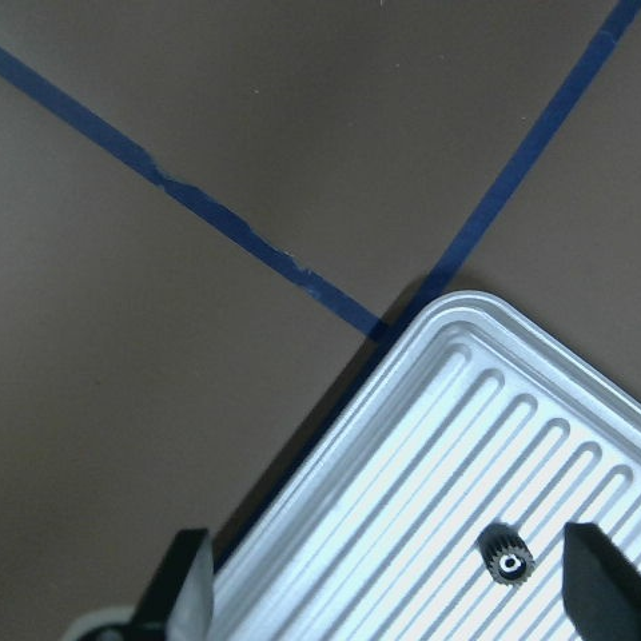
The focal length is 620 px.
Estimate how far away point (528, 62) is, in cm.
27.2
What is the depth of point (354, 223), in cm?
27.8
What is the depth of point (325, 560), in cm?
29.6
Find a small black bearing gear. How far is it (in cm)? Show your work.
Position in the image: (509, 560)
Opposite edges: (485, 564), (524, 544)
Apparent size = sqrt((524 - 485)^2 + (564 - 544)^2) = 44 px
Real size: about 2.1 cm
Depth = focal length * real size / apparent size = 620 * 2.1 / 44 = 29.6 cm
